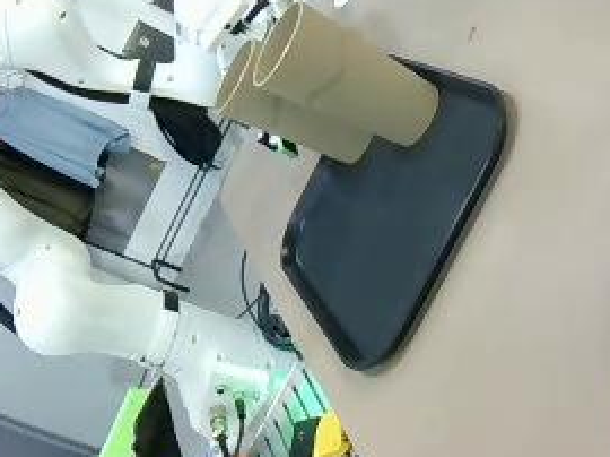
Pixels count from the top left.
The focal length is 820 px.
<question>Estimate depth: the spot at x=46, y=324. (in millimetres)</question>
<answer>1067</answer>
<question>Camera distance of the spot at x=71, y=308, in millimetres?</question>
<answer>1076</answer>
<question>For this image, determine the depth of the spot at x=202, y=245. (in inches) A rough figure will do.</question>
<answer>189</answer>
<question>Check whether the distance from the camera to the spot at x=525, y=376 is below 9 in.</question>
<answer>No</answer>
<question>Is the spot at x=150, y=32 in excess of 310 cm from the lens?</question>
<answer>Yes</answer>
